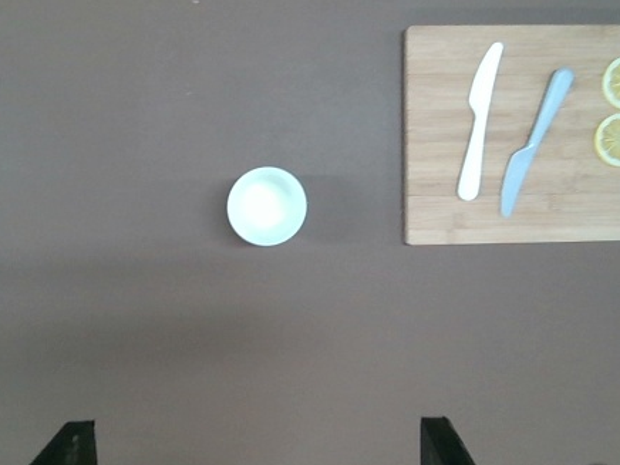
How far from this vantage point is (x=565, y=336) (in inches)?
25.64

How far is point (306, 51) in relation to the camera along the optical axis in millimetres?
600

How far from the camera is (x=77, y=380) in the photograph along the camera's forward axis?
0.62 metres

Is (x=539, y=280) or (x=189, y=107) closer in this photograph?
(x=189, y=107)

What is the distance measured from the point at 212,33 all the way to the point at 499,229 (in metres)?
0.39

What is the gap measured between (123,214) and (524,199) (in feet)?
1.47

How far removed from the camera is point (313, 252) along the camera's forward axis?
623mm

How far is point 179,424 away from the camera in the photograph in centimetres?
63.3

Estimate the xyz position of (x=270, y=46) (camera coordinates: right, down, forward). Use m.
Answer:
(-0.043, -0.203, 0.597)

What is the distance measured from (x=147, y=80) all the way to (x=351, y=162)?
0.24 meters

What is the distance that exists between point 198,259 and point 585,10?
0.51 metres

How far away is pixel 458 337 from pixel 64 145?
0.49m

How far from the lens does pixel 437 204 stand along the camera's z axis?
2.022ft

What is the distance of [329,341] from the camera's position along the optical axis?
2.081ft

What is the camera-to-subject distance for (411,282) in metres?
0.63

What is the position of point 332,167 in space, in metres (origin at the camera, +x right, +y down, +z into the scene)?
(0.024, -0.073, 0.614)

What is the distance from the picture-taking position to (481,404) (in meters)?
0.65

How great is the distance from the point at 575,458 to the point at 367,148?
0.45m

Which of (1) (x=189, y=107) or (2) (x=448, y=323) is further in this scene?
(2) (x=448, y=323)

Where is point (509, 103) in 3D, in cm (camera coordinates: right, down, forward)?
(22.1, -14.4, 61.2)
